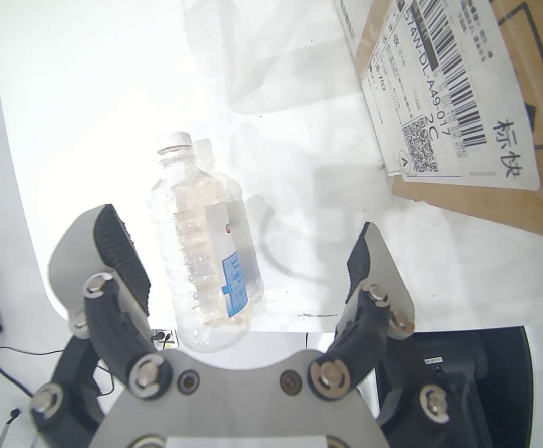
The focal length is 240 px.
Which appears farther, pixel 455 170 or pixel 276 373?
pixel 455 170

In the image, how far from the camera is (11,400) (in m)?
1.279

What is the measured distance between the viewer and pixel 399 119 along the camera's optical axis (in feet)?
0.461

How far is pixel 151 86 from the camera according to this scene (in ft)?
0.705

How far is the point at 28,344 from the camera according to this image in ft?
3.888

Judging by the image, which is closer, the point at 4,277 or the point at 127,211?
the point at 127,211

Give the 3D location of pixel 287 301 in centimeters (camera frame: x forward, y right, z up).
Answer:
(23.9, 1.5, -7.5)

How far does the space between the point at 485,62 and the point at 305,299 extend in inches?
8.09

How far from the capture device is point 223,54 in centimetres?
20.1

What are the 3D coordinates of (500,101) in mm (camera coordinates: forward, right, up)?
(70, 67, 35)

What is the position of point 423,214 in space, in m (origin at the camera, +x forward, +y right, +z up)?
(0.205, 0.122, 0.007)

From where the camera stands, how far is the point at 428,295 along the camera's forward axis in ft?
0.711

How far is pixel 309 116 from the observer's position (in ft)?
0.664

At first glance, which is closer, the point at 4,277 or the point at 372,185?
the point at 372,185

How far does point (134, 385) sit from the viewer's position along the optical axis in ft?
0.177

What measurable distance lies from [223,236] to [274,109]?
0.384 ft

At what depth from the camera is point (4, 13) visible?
21.9 centimetres

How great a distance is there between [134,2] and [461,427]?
957mm

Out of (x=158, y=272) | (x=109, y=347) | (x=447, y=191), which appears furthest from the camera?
(x=158, y=272)

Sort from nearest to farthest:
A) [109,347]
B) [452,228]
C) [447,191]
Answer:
[109,347] < [447,191] < [452,228]

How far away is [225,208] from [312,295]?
0.377 ft

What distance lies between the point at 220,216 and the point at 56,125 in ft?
0.785

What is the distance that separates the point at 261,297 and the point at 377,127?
0.583 ft
